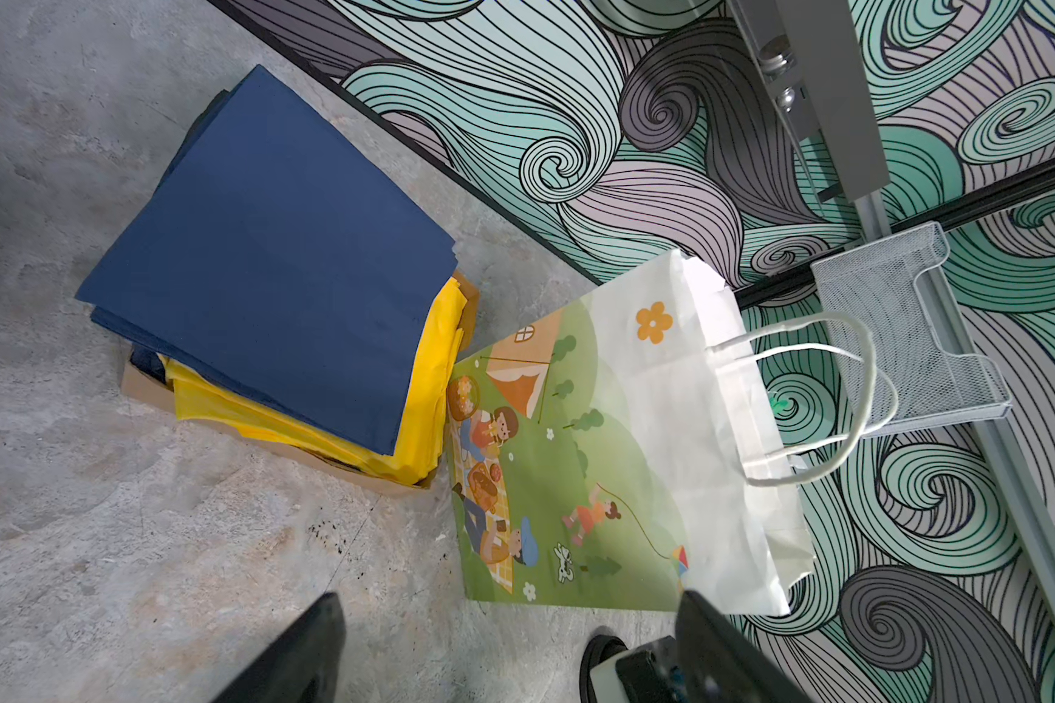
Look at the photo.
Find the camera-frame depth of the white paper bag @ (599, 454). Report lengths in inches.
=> 11.6 inches
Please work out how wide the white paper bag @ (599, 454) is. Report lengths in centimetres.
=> 28.4 centimetres
